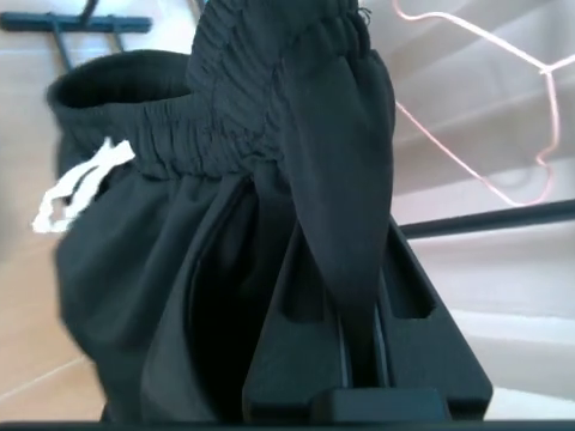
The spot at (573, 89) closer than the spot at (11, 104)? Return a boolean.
True

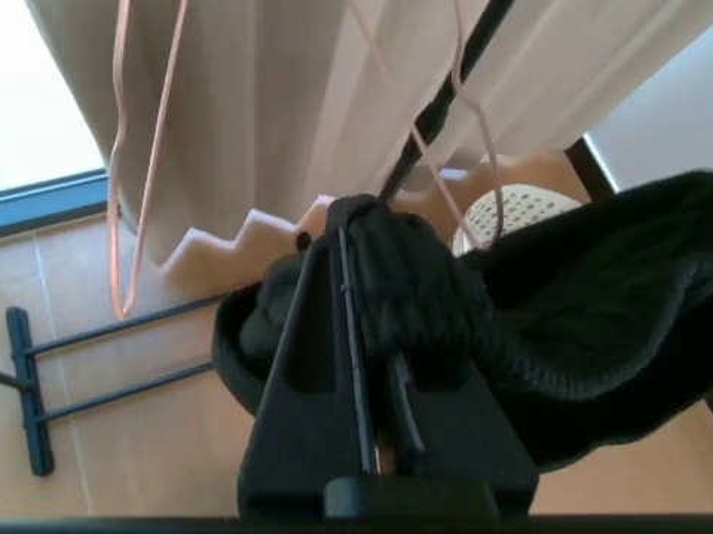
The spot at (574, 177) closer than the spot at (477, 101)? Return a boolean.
False

